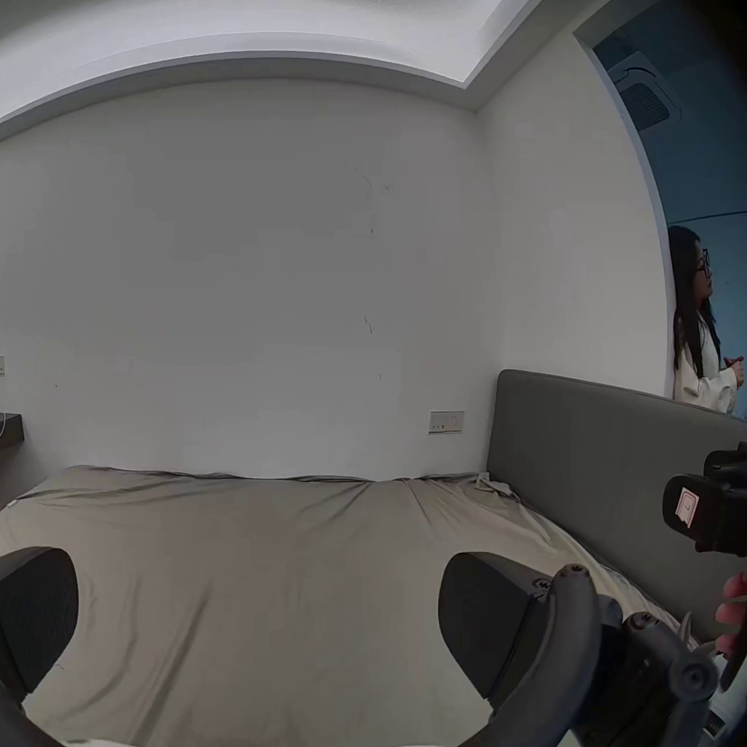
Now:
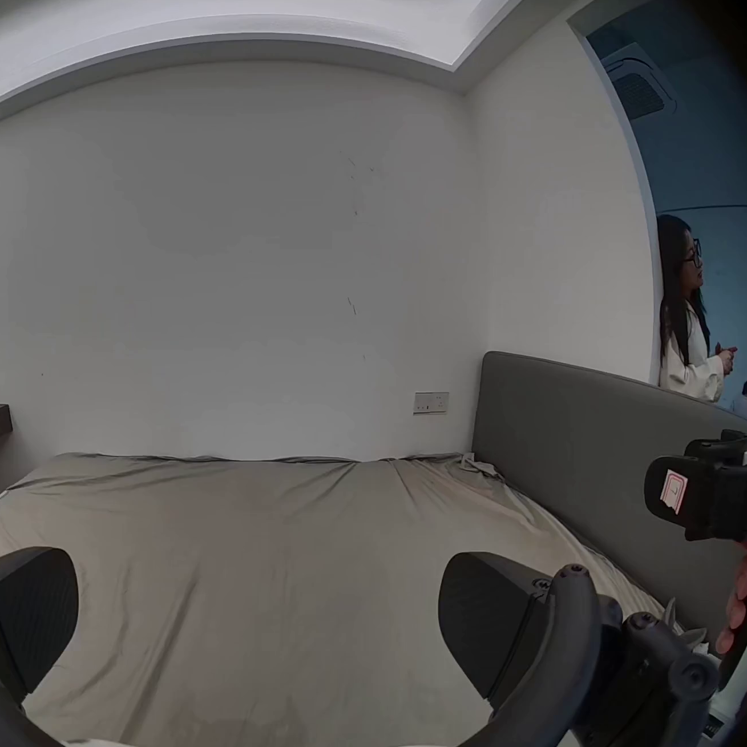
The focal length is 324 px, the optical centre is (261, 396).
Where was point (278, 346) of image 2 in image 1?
[294, 363]
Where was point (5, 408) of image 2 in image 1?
[17, 418]
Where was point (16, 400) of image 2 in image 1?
[29, 410]
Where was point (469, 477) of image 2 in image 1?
[484, 496]
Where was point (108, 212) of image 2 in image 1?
[126, 226]
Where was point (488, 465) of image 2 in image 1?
[503, 485]
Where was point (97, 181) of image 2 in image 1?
[115, 195]
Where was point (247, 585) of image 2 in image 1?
[260, 603]
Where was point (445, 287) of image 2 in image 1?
[460, 306]
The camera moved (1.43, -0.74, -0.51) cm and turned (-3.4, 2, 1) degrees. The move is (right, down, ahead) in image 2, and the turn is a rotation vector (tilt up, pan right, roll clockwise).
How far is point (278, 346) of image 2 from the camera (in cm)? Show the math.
Same point in image 1: (294, 363)
Lens distortion: small
With the camera's turn undone = (294, 363) rotated by (3.4, -2, -1) degrees = (282, 343)
Shift in x = 282 - 278 = 4 px, too small to triangulate
Depth ≈ 125.8 cm
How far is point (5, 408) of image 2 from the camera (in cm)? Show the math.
Same point in image 1: (17, 418)
Lens distortion: too large to triangulate
Depth ≈ 127.1 cm
